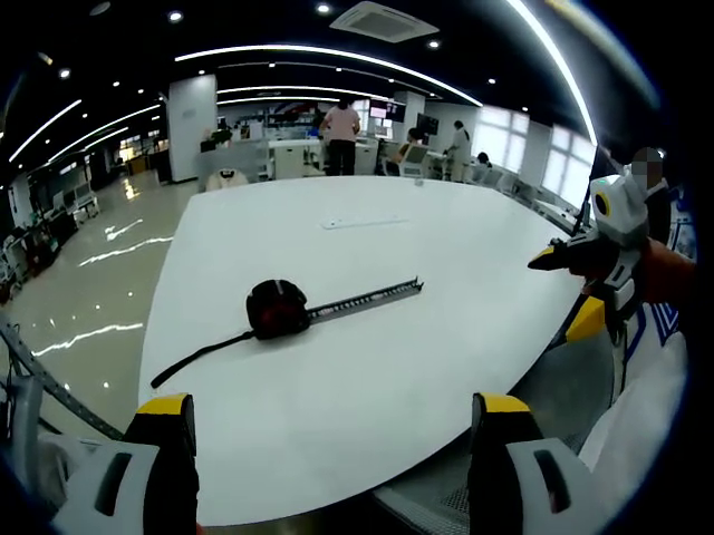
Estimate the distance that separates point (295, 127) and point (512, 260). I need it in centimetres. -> Approximately 577.5 centimetres.
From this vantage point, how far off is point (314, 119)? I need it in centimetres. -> Looks like 493.9 centimetres.
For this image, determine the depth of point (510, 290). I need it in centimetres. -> It's about 49.1 centimetres away.
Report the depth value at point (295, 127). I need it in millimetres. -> 4756 millimetres from the camera.
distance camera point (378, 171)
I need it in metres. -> 3.663 metres from the camera.
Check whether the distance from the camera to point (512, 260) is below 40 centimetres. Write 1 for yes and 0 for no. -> 0
